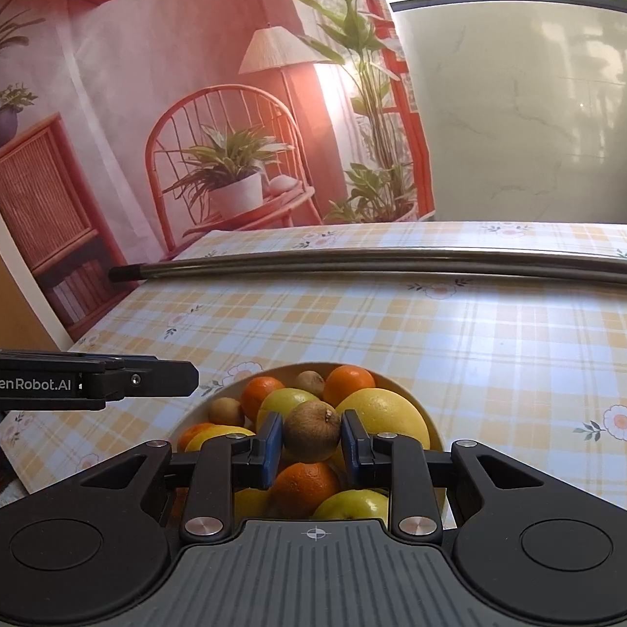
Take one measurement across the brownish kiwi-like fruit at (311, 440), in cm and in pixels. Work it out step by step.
True size ~ 2.3 cm
Opposite edges: (311, 400), (311, 463)
Apparent size = 463 - 400 = 63 px
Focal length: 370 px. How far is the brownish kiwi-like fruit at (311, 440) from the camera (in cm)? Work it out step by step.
Distance from the camera = focal length * true size / apparent size = 370 * 2.3 / 63 = 13.5 cm
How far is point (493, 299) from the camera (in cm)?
31.1
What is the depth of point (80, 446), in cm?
30.3
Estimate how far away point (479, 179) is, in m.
1.190
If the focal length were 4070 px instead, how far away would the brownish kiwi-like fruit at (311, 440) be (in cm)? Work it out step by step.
Distance from the camera = focal length * true size / apparent size = 4070 * 2.3 / 63 = 148.6 cm
